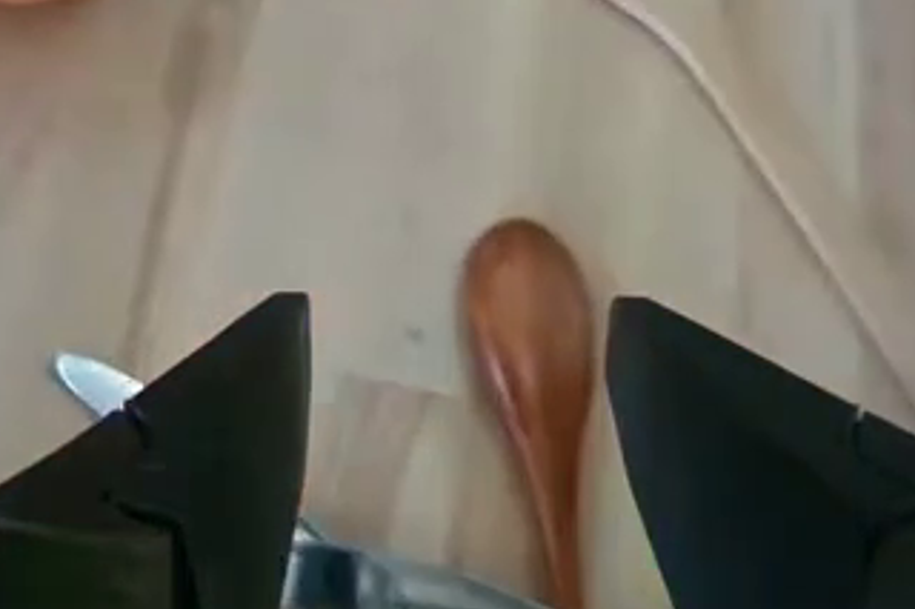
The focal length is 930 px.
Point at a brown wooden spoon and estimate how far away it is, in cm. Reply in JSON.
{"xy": [536, 358], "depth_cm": 27.4}
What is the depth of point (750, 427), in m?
0.073
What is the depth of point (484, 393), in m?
0.279
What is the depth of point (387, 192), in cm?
29.1
